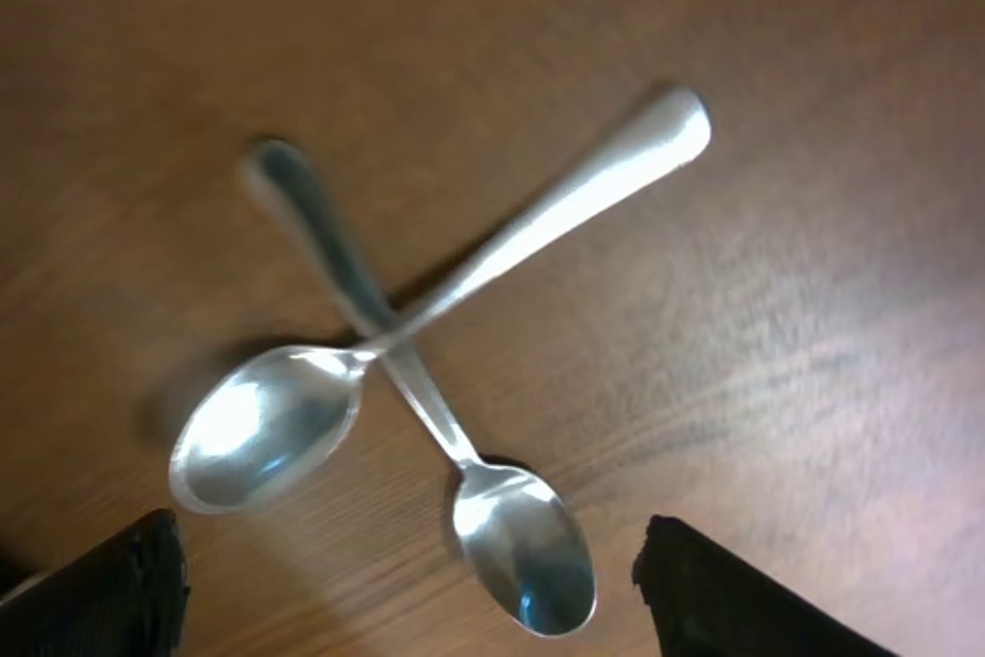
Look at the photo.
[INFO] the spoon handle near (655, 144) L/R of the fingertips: right
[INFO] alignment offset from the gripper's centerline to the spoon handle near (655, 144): right 7.2 cm, then up 4.7 cm
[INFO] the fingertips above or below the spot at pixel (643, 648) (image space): above
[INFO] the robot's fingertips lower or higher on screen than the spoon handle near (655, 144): lower
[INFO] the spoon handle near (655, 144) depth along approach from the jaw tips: 11.1 cm
